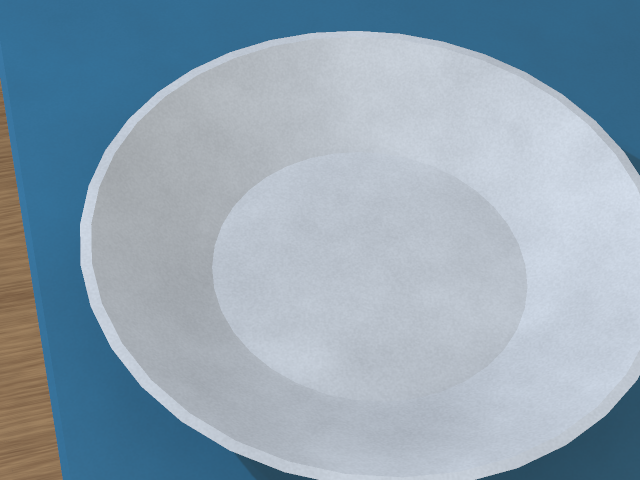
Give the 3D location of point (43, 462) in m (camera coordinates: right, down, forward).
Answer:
(-0.286, 0.230, 1.211)

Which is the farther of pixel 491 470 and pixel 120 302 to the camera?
pixel 120 302

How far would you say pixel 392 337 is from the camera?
1.064ft

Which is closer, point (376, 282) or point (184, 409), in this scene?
point (184, 409)

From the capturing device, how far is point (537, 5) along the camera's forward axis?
0.427m

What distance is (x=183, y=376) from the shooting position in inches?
11.68

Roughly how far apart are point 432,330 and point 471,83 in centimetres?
8.8

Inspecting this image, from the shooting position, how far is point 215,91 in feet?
1.184

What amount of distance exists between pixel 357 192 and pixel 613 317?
87mm

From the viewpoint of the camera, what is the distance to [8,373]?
1.277m

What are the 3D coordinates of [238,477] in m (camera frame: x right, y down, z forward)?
(-0.021, 0.061, 0.299)

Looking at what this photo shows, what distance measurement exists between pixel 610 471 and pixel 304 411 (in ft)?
0.268

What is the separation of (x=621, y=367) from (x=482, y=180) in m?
0.084

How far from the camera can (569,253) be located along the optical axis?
1.114 ft

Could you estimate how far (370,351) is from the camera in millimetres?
321

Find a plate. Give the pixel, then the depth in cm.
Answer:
(369, 258), 34.2 cm

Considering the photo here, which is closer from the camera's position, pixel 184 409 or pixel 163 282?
pixel 184 409

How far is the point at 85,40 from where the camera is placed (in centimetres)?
40.1
